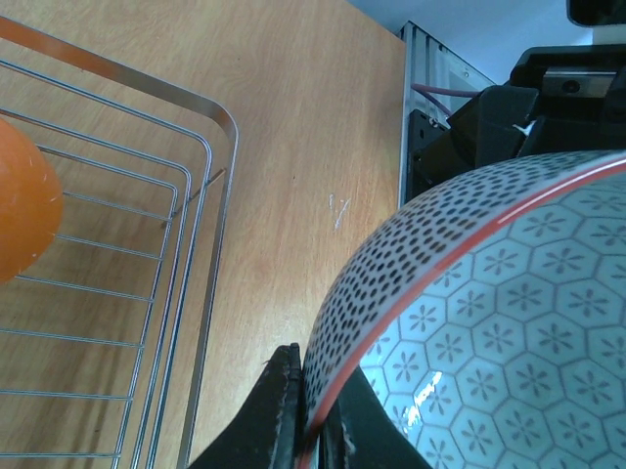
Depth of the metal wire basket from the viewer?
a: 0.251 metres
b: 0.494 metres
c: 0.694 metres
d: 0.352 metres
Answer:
a
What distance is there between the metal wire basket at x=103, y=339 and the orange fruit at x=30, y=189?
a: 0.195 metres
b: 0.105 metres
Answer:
b
